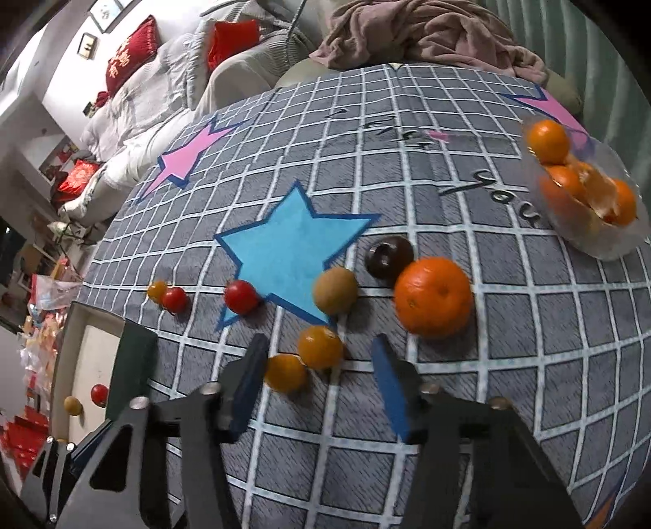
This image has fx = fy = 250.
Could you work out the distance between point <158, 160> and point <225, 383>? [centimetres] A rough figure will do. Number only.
50
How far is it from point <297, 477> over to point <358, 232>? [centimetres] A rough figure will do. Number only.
15
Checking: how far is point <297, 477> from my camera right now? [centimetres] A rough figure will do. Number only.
10
